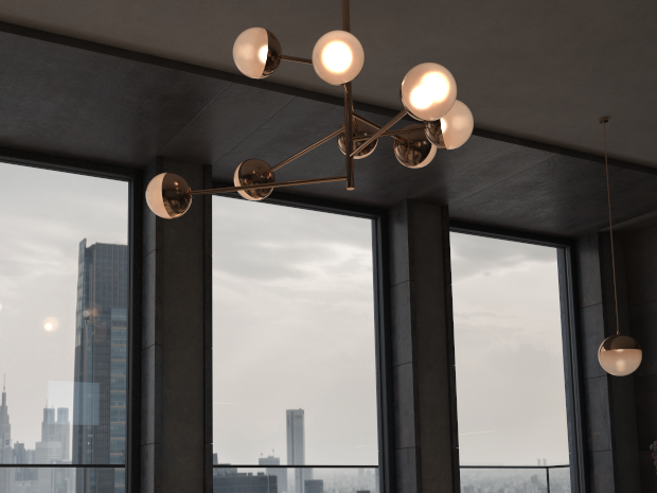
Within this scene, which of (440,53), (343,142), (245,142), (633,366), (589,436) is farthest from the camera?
(589,436)

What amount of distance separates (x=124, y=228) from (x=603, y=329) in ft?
13.0

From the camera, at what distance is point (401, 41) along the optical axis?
15.6ft

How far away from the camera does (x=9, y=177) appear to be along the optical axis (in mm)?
5774

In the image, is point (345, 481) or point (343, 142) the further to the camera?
point (345, 481)

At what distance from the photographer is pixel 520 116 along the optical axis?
18.6ft

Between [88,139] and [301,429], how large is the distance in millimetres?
2361

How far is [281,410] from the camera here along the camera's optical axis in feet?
20.7

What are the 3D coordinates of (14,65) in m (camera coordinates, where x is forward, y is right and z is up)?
(4.77, -1.56, 0.89)

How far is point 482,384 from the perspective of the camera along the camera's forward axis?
7241 millimetres

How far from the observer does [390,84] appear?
521 cm

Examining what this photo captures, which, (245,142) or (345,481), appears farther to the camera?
(345,481)

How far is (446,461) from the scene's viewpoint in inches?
259

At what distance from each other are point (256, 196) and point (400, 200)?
2.75 meters

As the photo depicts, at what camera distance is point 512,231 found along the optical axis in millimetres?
7719

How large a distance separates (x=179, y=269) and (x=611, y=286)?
3.82 m

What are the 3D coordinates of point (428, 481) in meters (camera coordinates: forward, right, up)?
(6.45, 0.71, -1.65)

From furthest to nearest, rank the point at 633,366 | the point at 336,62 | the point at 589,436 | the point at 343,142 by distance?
the point at 589,436
the point at 633,366
the point at 343,142
the point at 336,62

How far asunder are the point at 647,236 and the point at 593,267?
0.50m

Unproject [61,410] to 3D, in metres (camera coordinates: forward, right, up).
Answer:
(5.56, -1.61, -0.99)

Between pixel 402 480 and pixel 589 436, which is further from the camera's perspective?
pixel 589 436

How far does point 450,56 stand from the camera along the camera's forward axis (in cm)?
492

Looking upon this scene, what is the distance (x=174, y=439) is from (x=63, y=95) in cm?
208
